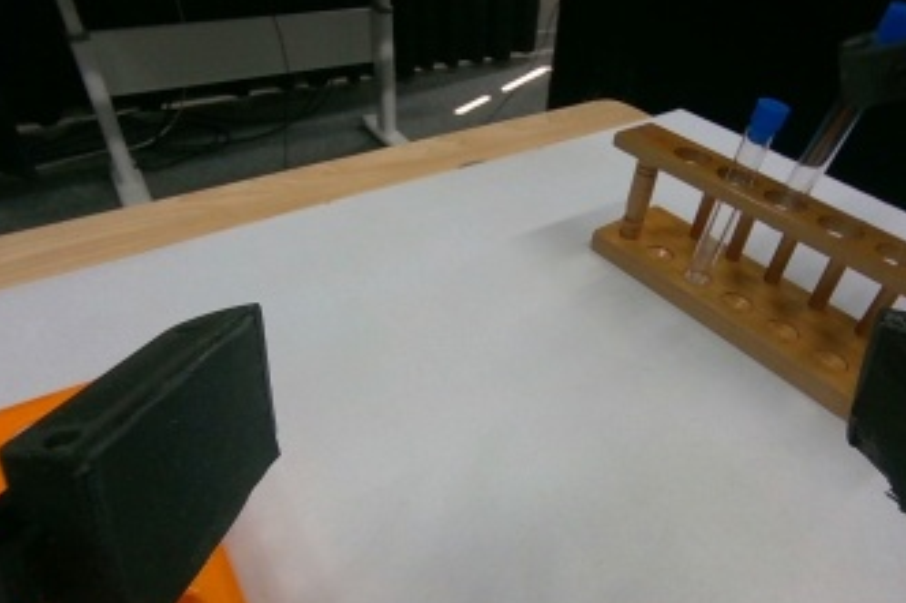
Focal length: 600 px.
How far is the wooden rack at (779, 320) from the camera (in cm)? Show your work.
Real size ≈ 8.9 cm
Edges: (786, 378), (859, 222)
Apparent size = √((859 − 786)² + (378 − 222)²) = 172 px
Distance = focal length × real size ÷ apparent size = 600 × 8.9 ÷ 172 = 31.0 cm
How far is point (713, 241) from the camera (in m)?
0.354
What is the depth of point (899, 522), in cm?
26.3
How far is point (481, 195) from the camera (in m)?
0.456
